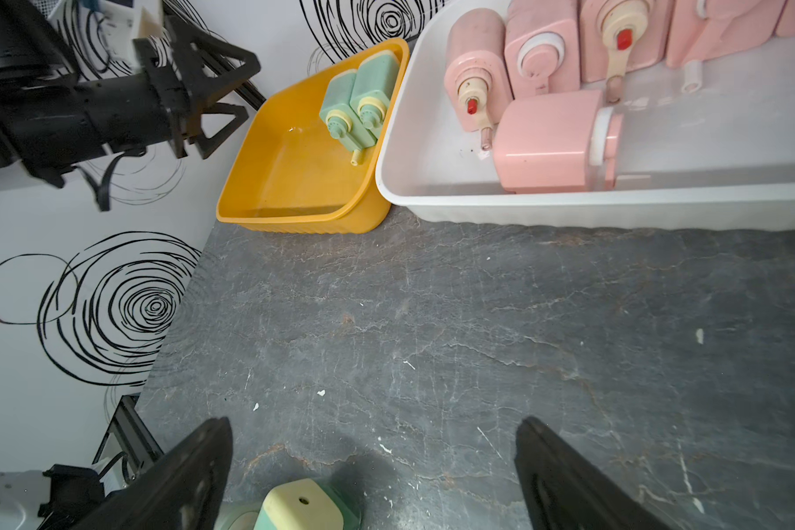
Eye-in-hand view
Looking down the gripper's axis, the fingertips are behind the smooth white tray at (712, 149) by 0.163 m.
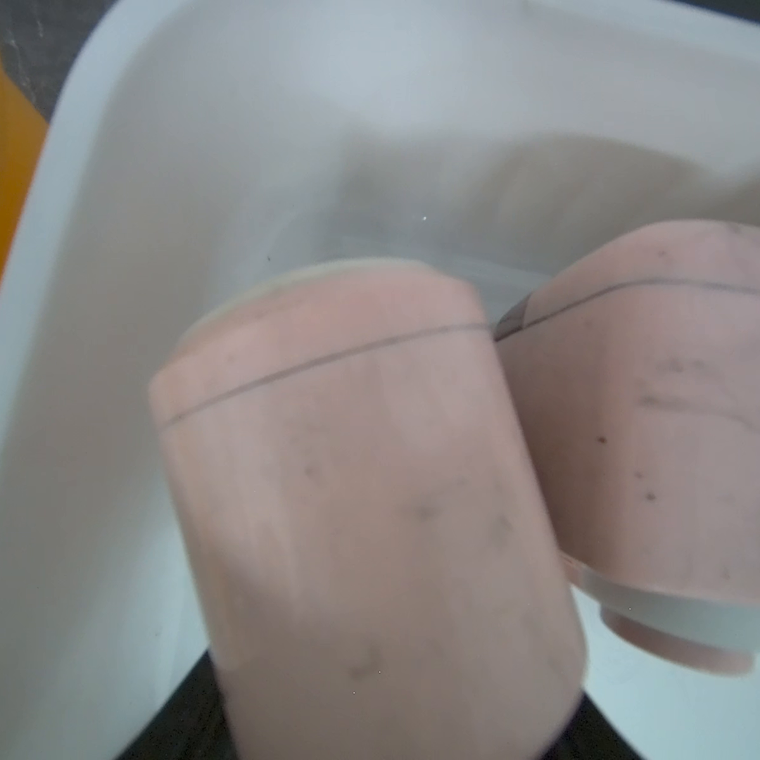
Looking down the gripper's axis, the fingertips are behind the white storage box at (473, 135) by 0.063 m.
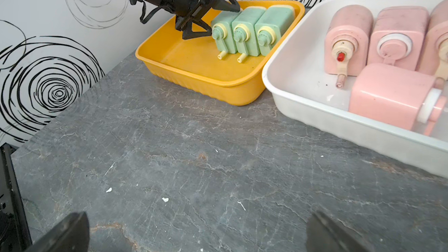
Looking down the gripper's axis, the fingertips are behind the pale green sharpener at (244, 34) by 0.393 m.
